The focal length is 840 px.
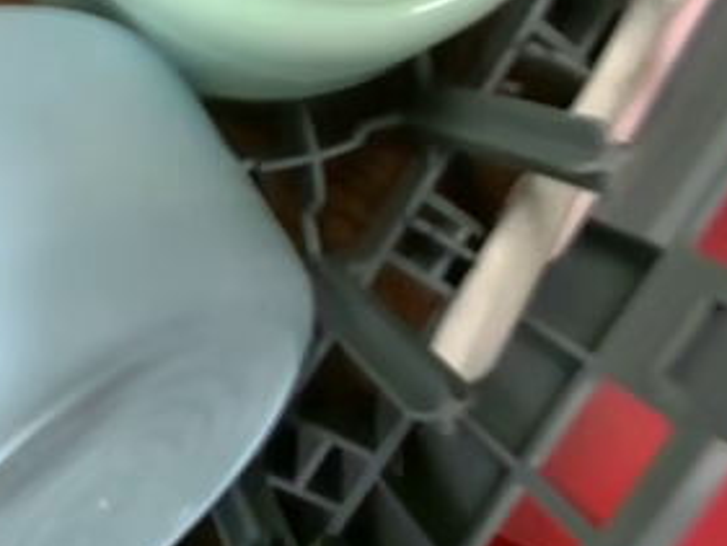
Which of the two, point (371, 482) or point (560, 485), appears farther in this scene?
point (371, 482)

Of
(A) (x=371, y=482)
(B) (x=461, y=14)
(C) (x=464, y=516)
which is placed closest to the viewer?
(B) (x=461, y=14)

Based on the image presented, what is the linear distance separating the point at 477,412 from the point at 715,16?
11.8 cm

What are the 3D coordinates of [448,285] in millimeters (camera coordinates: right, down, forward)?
(23, 4, 233)

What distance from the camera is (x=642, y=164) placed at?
0.216 meters

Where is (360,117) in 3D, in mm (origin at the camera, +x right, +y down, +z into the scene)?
(-1, -39, 212)

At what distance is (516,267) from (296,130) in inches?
2.56

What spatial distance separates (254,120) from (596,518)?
119mm

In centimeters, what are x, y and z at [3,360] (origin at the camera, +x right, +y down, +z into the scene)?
(-4.2, 1.0, 9.5)

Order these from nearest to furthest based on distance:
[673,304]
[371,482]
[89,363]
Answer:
1. [89,363]
2. [673,304]
3. [371,482]

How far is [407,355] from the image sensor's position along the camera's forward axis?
16.3 centimetres

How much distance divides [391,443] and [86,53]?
16.3cm

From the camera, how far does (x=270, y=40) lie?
0.400 ft

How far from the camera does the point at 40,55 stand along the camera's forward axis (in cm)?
10.8

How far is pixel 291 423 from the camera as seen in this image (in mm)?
233

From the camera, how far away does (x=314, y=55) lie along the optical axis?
5.01 inches

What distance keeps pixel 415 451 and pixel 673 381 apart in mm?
83

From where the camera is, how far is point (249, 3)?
0.116 meters

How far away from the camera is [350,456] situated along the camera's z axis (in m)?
0.242

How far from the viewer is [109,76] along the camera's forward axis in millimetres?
114

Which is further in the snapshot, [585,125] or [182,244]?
[585,125]

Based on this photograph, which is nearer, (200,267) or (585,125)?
(200,267)

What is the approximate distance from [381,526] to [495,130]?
0.406 feet
